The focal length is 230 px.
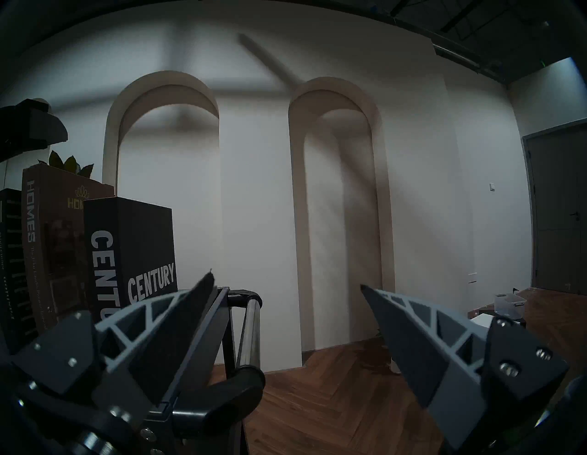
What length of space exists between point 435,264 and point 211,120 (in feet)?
7.12

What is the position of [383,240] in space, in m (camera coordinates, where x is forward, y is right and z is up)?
(1.840, 0.776, -0.104)

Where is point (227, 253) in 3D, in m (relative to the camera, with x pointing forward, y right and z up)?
(1.466, -0.416, -0.172)

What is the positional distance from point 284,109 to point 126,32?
58.39 inches

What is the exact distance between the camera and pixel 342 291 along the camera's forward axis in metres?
1.82

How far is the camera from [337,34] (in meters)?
1.71

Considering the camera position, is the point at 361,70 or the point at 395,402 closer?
the point at 395,402

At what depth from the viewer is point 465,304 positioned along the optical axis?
1.86 m

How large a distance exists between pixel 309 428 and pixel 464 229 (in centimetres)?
201.2

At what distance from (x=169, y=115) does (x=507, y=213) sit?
3.73m

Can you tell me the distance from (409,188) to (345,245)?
0.70 metres

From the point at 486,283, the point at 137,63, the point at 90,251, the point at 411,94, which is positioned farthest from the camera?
the point at 486,283

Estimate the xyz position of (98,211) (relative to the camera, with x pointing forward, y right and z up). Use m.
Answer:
(0.215, -0.208, 0.018)

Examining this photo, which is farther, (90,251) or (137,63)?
(137,63)

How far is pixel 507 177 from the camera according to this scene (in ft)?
7.72

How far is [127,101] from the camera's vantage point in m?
1.46

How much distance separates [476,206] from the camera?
86.02 inches

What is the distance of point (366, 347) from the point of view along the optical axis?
5.677ft

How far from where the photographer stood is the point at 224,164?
1483 mm

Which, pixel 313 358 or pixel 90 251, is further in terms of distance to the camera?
pixel 313 358

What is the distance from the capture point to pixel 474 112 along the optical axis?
2.28 meters

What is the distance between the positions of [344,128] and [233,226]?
4.179 ft

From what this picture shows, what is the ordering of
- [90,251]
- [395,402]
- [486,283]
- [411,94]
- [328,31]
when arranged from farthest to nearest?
[486,283] → [411,94] → [328,31] → [395,402] → [90,251]
